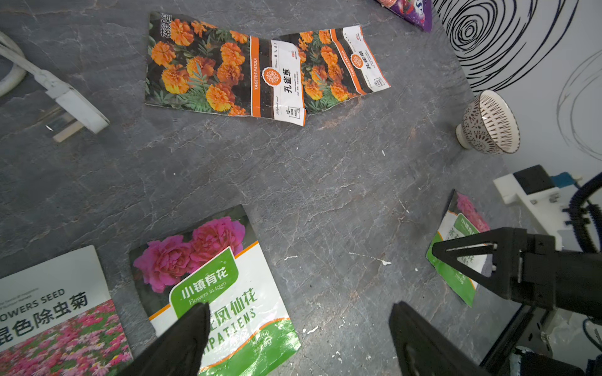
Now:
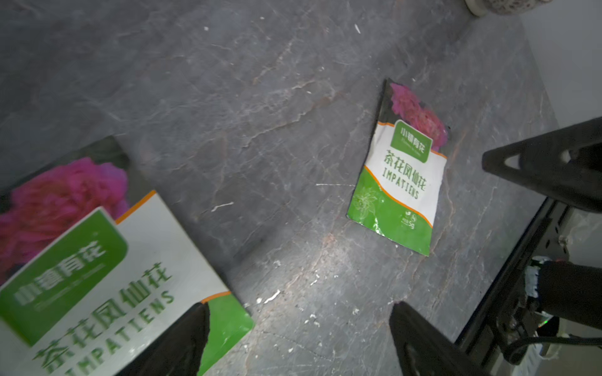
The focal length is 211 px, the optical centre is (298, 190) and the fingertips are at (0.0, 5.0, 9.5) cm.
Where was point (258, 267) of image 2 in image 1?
[306, 305]
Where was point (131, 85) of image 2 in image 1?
[254, 177]
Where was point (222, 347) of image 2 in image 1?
[277, 360]
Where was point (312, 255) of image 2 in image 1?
[342, 304]
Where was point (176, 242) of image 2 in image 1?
[263, 276]
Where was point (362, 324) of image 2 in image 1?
[372, 370]
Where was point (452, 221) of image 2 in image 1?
[446, 300]
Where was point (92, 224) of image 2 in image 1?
[224, 256]
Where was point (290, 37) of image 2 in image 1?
[342, 155]
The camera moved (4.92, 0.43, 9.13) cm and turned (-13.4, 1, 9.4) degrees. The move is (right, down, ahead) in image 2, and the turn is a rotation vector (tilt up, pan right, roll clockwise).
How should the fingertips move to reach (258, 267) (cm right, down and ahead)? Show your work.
In image 1: (306, 305)
Lens distortion: small
Without the rotation = (306, 305) rotated by (13.4, -1, -9.4) degrees = (315, 245)
Disparity in x = 315 − 258 = 57 px
Pixels from centre = 315 − 298 = 17 px
Depth = (focal length × move right − pixels from centre × move ahead) ÷ disparity = (211 × 4.92 − 17 × 9.13) ÷ 57 = (1038.12 − 155.21) ÷ 57 = 882.91 ÷ 57 = 15.5 cm
Right of the camera ≈ -3.0 cm
Down from the camera ≈ 5.3 cm
Offset = (right, down, depth) − fingertips = (-3.0, 5.3, 15.5) − (0.0, 5.0, 9.5) = (-3.0, 0.3, 6.0) cm
Is that point where the fingertips would close? no
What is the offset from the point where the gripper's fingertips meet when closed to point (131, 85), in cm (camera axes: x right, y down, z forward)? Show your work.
In image 1: (254, 177)
Lens distortion: small
Without the rotation = (254, 177) rotated by (13.4, -1, -9.4) degrees = (243, 134)
Disparity in x = 243 − 131 = 112 px
Pixels from centre = 243 − 298 = -55 px
Depth = (focal length × move right − pixels from centre × move ahead) ÷ disparity = (211 × 4.92 − (-55) × 9.13) ÷ 112 = (1038.12 − (-502.15)) ÷ 112 = 1540.27 ÷ 112 = 13.8 cm
Right of the camera ≈ -11.0 cm
Down from the camera ≈ -6.4 cm
Offset = (right, down, depth) − fingertips = (-11.0, -6.4, 13.8) − (0.0, 5.0, 9.5) = (-11.0, -11.4, 4.3) cm
Is that point where the fingertips would close? no
